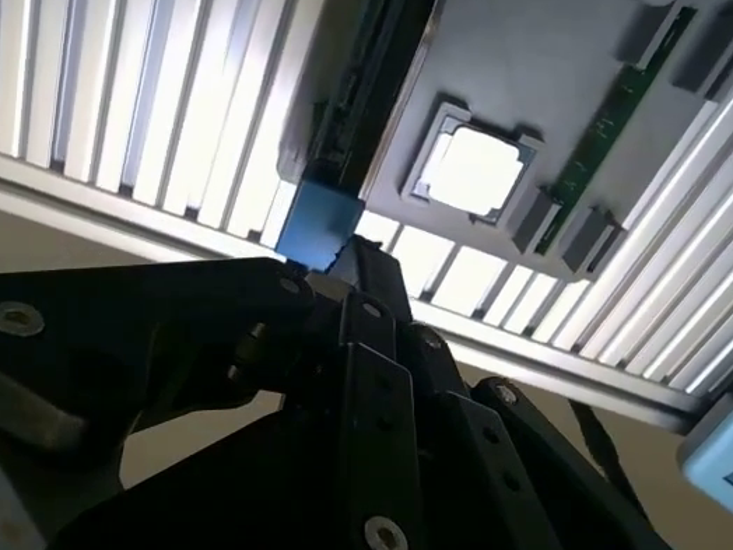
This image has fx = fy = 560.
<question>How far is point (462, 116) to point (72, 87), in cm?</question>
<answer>Just about 21.1 cm.</answer>
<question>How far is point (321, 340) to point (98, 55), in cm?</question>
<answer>Just about 25.7 cm.</answer>
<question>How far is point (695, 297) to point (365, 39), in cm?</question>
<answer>Just about 32.1 cm.</answer>
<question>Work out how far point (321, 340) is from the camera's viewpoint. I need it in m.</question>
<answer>Roughly 0.109 m from the viewpoint.</answer>
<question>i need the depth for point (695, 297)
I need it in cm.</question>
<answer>It's about 37.1 cm away.</answer>
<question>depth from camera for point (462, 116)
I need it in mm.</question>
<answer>It's roughly 295 mm from the lens.</answer>
